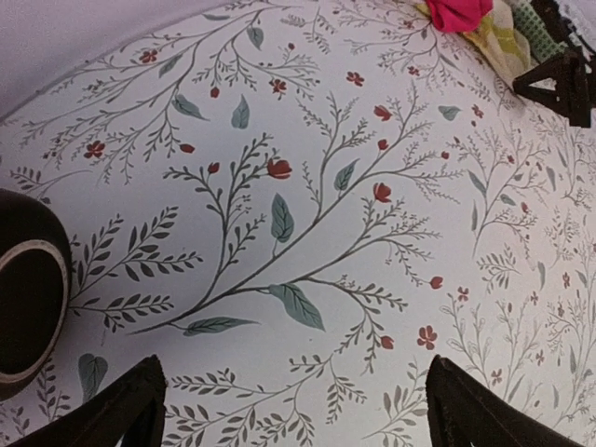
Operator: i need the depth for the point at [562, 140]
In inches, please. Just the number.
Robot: 12.7
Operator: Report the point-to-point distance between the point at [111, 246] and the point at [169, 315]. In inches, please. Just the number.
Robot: 2.1
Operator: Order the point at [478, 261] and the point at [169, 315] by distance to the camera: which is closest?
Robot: point at [169, 315]
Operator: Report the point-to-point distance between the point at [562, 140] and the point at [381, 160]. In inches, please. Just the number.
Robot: 13.0
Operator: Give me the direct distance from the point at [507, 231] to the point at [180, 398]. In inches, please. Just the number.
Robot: 11.0
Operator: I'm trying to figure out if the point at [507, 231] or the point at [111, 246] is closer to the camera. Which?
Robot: point at [111, 246]
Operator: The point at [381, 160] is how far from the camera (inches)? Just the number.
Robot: 9.0
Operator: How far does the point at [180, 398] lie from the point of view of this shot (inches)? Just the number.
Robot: 5.8
